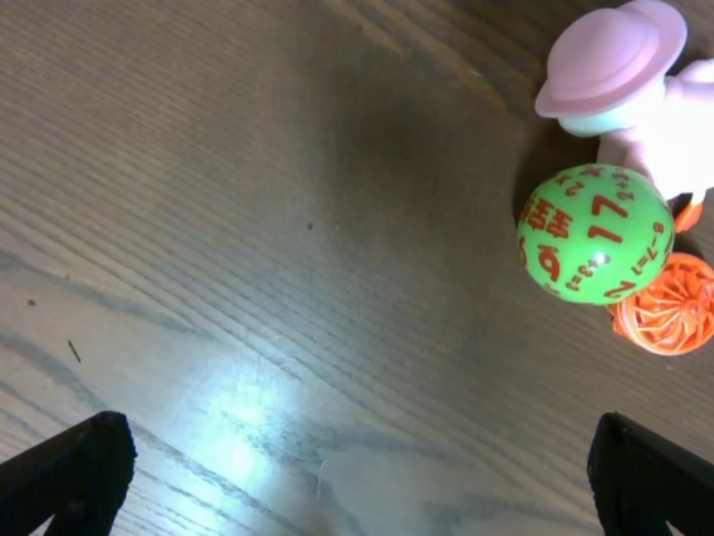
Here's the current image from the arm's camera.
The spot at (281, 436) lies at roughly 26.6 cm from the camera.
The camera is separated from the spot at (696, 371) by 26.8 cm.
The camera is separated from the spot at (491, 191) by 26.0 cm.
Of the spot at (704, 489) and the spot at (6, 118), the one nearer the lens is the spot at (704, 489).
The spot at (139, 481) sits 26.6 cm from the camera.
